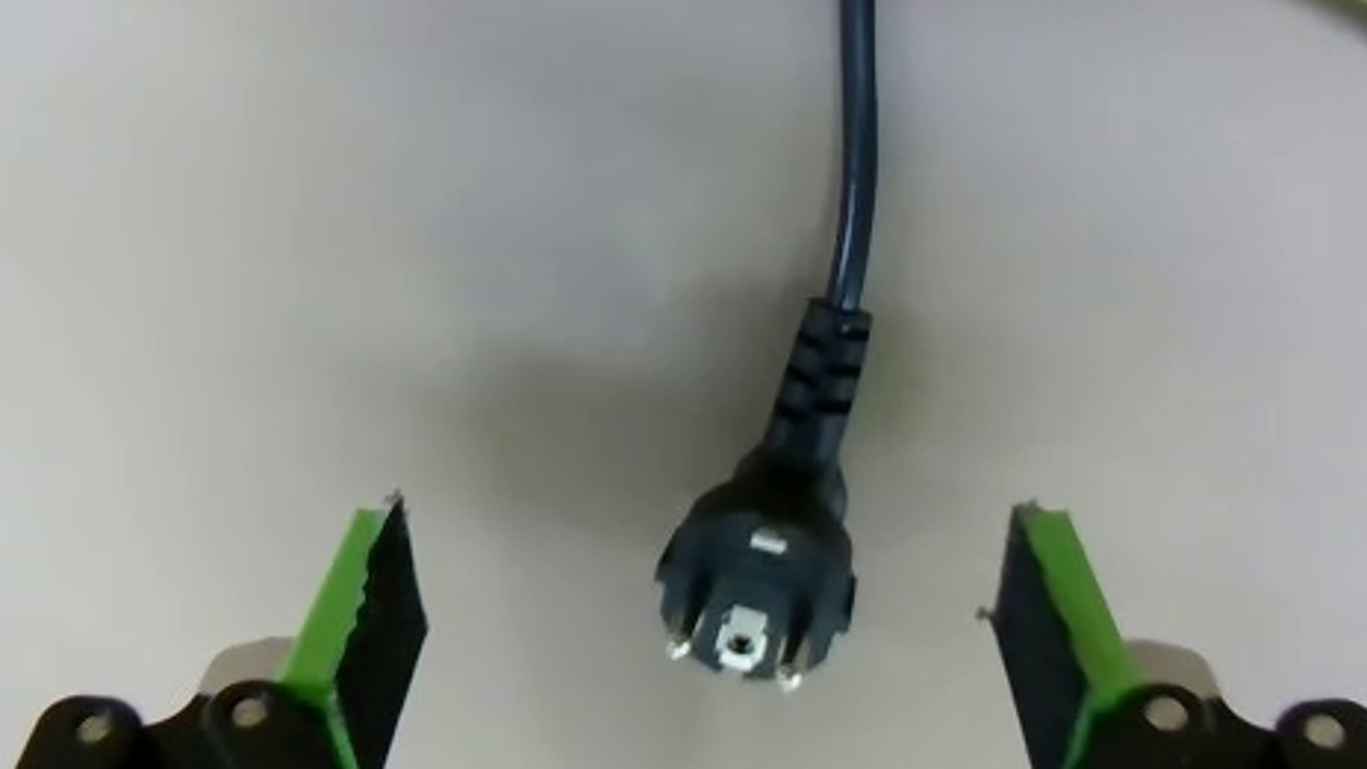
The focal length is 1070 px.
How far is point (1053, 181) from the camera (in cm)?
19.6
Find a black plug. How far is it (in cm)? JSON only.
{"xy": [758, 564], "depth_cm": 17.8}
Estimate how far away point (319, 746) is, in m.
0.091
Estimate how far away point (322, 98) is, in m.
0.210
